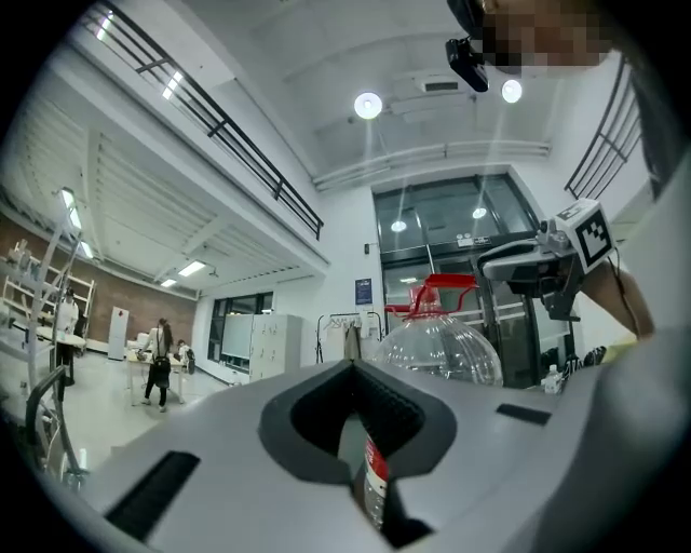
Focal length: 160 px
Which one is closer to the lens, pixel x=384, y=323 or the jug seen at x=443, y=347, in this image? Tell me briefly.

Going with the jug seen at x=443, y=347.

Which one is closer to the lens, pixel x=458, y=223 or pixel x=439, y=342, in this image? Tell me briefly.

Going with pixel x=439, y=342.

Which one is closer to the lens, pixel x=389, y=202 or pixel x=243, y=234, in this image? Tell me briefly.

Going with pixel x=243, y=234.

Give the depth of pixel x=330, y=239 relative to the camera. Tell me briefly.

Depth: 11.3 feet.

